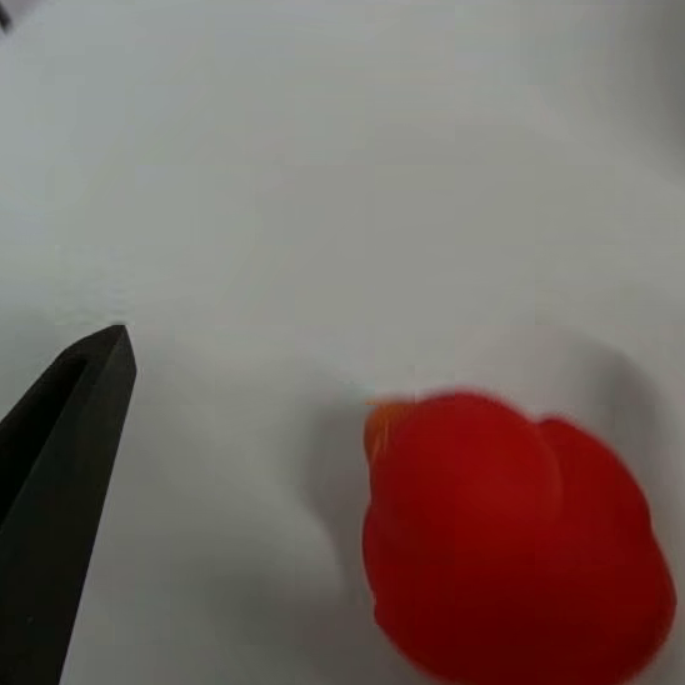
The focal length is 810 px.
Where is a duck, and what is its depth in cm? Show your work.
Position in the image: (518, 545)
Edge pixels: (362, 542), (660, 550)
Size in the image = √((660 − 362)² + (550 − 542)²) = 298 px
Real size ≈ 4.8 cm
Depth = focal length × real size ÷ size in the image = 810 × 4.8 ÷ 298 = 13.0 cm
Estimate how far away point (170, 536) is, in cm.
15.2
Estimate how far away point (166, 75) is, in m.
0.202
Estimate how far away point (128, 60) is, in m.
0.206
